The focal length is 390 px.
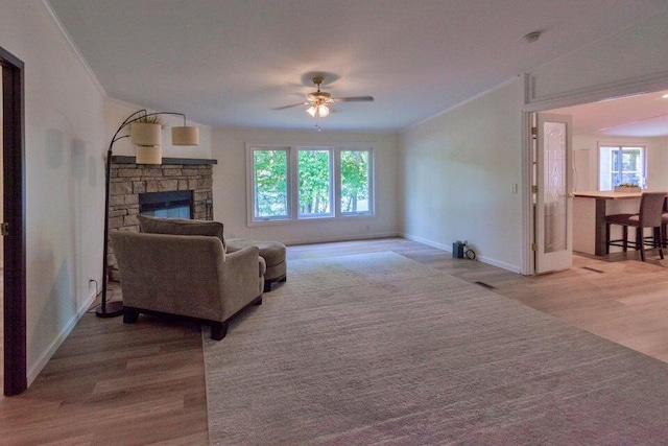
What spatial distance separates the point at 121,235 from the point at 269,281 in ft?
5.26

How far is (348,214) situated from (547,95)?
4397 millimetres

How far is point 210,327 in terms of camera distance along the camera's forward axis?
3.29 metres

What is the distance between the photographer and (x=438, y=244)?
6.87 meters

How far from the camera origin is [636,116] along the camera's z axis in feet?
21.2

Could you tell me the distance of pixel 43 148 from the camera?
2648 mm

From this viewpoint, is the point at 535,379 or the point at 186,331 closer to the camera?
the point at 535,379

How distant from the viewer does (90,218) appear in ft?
13.0

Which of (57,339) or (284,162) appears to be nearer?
(57,339)

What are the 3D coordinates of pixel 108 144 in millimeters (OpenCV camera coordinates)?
(-2740, -949, 4738)

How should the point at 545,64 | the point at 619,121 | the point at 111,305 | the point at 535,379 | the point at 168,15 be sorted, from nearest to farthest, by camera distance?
the point at 535,379 → the point at 168,15 → the point at 111,305 → the point at 545,64 → the point at 619,121

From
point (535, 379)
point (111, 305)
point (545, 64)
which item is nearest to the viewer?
point (535, 379)

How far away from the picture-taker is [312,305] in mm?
3844

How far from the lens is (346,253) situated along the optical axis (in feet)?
21.4

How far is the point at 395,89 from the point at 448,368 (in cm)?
367

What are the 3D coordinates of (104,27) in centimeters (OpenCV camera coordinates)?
(-172, -147, 294)

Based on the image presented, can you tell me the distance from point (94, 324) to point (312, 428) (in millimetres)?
2447

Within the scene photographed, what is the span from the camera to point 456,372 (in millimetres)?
2473

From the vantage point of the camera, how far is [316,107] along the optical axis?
14.4ft

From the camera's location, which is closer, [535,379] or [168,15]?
[535,379]

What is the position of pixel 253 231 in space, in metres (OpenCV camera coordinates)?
(-1.52, 0.16, 7.36)

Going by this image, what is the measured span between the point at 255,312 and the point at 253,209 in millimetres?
3912

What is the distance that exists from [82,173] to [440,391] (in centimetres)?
356
